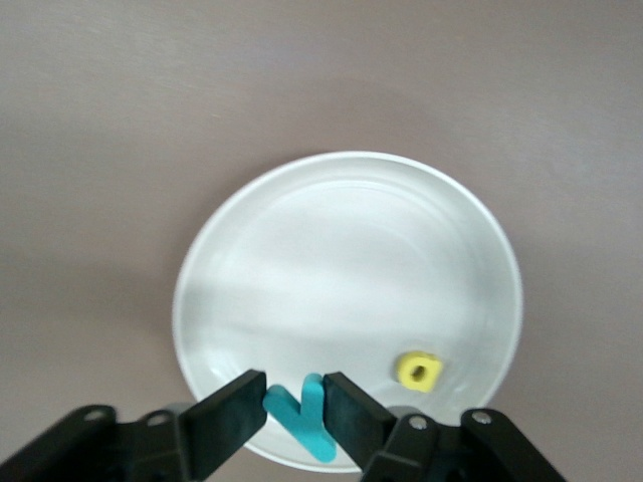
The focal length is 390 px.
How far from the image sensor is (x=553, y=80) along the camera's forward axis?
8.68 inches

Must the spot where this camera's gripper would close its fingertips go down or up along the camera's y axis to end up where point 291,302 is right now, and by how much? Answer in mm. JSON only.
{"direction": "up", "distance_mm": 23}

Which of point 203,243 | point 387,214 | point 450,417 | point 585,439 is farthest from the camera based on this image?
point 585,439

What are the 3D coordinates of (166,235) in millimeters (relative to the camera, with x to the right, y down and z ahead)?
(-92, -4, 227)

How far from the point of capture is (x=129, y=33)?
20.1cm

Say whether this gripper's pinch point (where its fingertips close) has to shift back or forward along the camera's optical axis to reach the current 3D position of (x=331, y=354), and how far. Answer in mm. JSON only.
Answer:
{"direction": "forward", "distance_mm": 83}

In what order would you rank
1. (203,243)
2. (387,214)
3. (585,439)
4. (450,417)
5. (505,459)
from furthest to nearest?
(585,439) → (450,417) → (387,214) → (203,243) → (505,459)

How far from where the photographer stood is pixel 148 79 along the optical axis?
0.207 metres

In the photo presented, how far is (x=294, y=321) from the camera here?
0.785ft

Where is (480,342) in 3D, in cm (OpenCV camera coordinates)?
(9.8, 6.3, 24.2)

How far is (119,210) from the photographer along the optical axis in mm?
222

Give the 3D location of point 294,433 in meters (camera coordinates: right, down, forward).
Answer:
(-0.010, 0.068, 0.139)

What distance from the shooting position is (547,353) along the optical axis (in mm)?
263

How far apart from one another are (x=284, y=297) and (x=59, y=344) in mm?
144

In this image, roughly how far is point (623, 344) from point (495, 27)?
226 millimetres

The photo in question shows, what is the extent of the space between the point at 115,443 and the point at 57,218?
16.8 centimetres

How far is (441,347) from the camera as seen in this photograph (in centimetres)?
24.8

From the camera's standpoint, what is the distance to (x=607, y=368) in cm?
26.9

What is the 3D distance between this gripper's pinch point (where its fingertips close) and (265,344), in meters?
0.081

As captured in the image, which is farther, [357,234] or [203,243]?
[357,234]

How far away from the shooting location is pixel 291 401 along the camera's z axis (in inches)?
5.51

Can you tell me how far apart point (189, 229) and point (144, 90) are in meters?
0.079

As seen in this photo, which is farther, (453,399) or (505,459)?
(453,399)

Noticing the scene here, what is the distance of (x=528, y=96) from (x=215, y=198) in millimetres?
190

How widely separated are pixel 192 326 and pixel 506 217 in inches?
7.83

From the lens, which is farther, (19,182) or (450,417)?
(450,417)

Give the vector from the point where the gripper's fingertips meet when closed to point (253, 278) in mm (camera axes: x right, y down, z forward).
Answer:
(-30, -39, 64)
